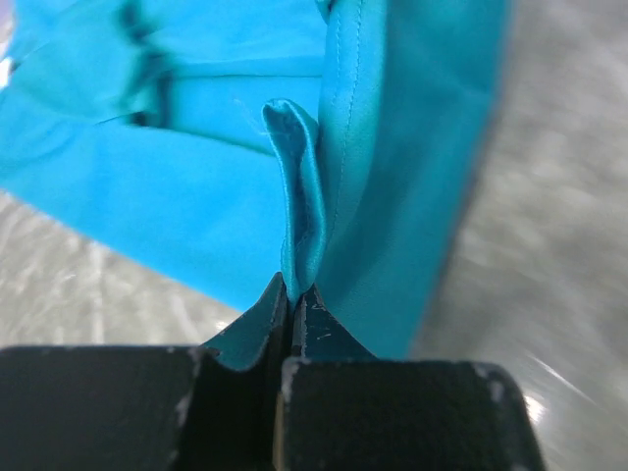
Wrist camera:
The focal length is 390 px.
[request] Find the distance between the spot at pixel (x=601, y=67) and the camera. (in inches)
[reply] roughly 7.6 in
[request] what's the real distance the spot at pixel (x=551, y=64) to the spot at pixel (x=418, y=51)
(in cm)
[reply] roughly 8.1 cm
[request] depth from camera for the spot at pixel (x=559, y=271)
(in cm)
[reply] roughly 18.8 cm
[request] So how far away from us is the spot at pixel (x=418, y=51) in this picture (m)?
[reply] roughly 0.178 m
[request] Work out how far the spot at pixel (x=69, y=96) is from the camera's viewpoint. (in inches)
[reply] roughly 12.8 in
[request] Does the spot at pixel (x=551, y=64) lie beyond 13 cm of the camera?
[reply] yes
